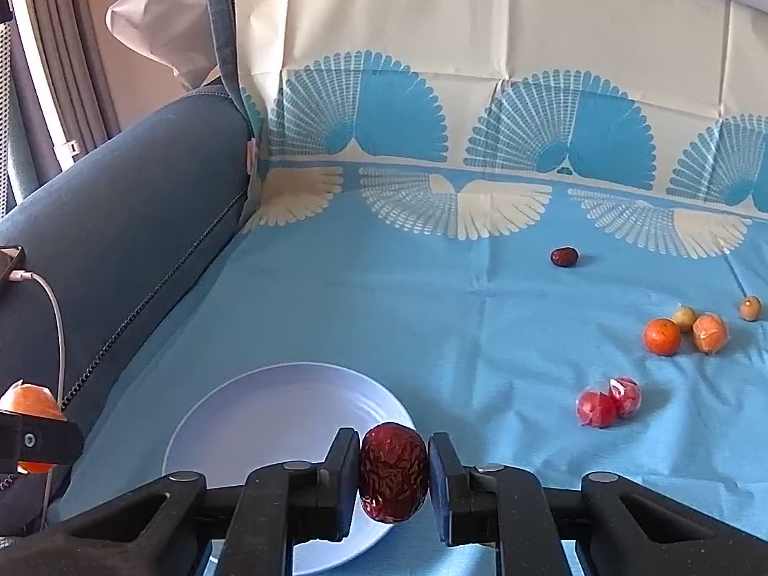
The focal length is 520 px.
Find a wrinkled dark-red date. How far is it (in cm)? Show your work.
Position in the image: (393, 471)
Opposite edges: (392, 524), (396, 423)
Size in the image = √((396 − 392)² + (524 − 423)²) = 101 px
Physical size ≈ 2.7 cm
Depth = focal length × physical size / size in the image = 520 × 2.7 / 101 = 13.9 cm
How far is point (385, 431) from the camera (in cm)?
13.4
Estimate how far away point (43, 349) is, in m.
0.359
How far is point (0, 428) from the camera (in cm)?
10.9
